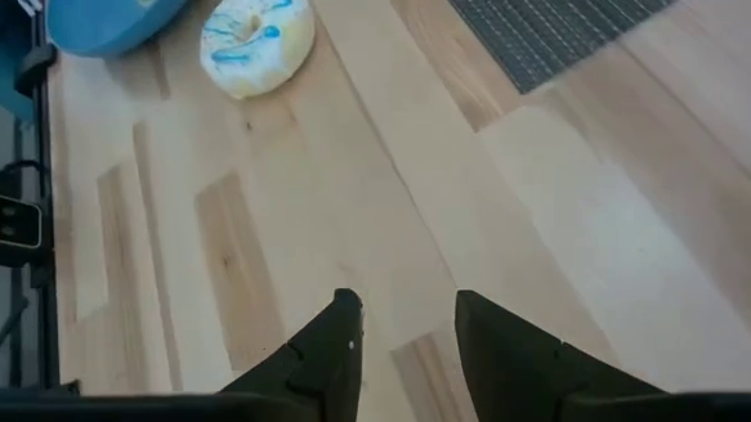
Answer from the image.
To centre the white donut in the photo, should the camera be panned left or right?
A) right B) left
B
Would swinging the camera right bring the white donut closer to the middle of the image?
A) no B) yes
A
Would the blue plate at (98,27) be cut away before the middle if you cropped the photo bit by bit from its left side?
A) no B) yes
B
